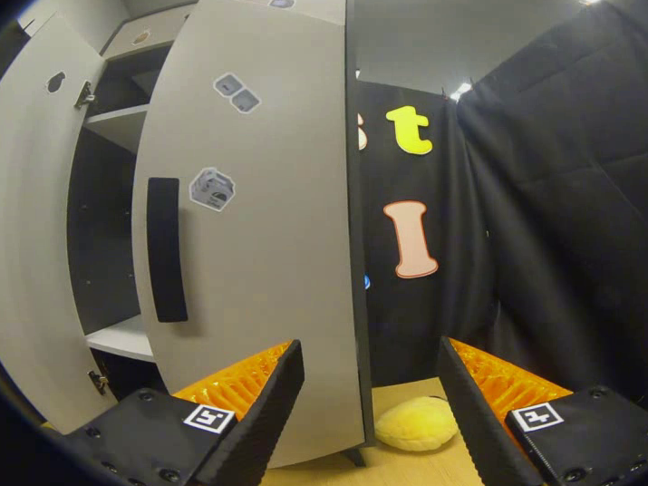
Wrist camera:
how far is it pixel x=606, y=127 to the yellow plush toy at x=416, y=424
The yellow plush toy at x=416, y=424 lies at a distance from pixel x=606, y=127 of about 0.943 meters.

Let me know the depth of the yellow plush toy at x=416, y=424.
The yellow plush toy at x=416, y=424 lies at roughly 0.453 meters from the camera.

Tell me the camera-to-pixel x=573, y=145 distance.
From the lens, pixel x=573, y=145 is about 0.560 meters away.

